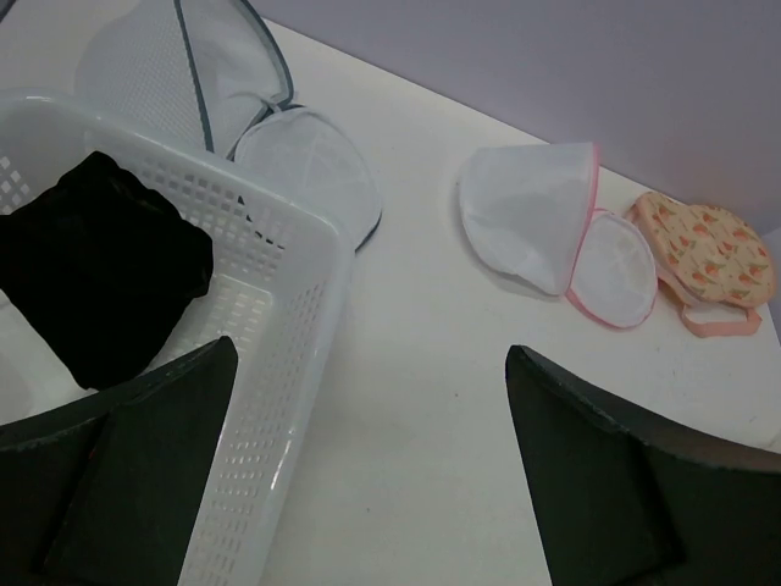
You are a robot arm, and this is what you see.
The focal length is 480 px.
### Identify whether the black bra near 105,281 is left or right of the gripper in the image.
left

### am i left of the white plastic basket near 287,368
no

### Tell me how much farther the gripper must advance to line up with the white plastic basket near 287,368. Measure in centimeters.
~9.8 centimeters

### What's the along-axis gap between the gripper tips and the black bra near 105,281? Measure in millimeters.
~131 millimeters

